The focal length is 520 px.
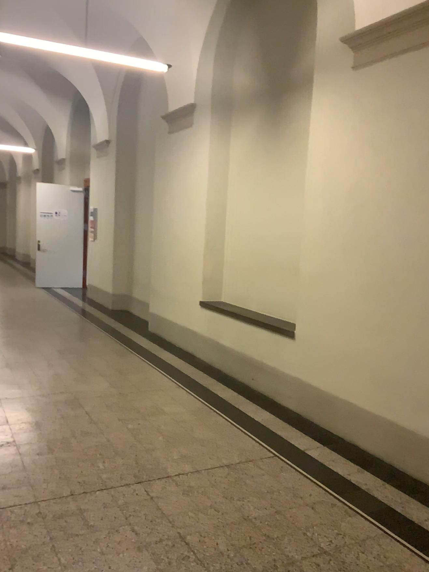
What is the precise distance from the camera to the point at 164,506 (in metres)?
2.91

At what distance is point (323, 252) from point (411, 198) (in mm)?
977

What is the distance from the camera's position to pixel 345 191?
4.04m

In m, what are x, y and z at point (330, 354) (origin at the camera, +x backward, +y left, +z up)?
(-4.24, -0.94, -0.55)

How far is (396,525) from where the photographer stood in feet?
9.36

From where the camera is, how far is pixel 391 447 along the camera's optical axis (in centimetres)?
366

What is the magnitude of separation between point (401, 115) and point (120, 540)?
3.10 metres

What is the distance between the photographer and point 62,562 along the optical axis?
7.89 feet

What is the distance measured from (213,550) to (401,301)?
2.01 meters

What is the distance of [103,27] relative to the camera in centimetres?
456

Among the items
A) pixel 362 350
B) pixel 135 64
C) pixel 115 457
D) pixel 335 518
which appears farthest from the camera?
pixel 135 64

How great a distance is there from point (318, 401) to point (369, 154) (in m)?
2.03

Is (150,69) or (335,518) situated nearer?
(335,518)

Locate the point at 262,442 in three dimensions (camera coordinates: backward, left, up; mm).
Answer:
(-3867, -351, -1151)

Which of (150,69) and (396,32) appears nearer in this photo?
(396,32)

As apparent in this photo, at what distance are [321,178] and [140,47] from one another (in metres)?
2.13

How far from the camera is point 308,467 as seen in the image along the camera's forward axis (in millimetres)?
3496

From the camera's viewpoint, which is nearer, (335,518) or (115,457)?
(335,518)

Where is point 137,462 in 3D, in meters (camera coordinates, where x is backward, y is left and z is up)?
(-3.42, 0.50, -1.15)

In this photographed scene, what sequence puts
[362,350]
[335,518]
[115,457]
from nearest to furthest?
[335,518], [115,457], [362,350]

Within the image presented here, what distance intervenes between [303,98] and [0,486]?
3577 millimetres

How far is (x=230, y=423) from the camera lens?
4203 mm

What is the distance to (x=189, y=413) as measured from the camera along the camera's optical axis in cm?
437
